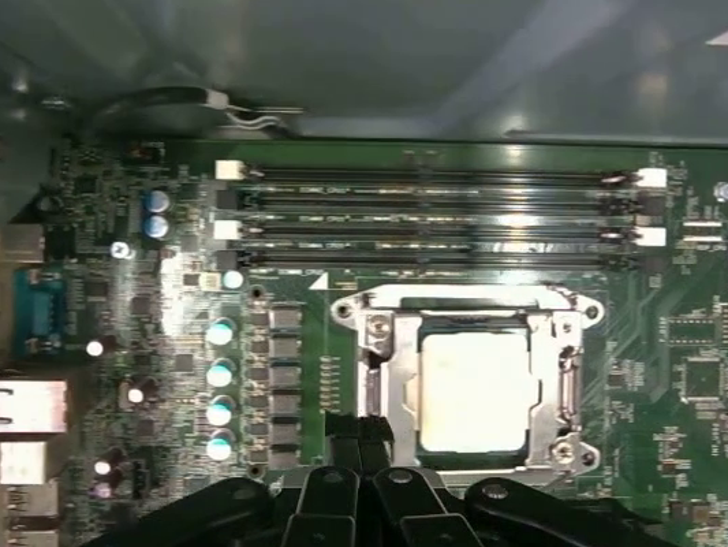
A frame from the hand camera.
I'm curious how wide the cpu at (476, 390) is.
1.7 inches
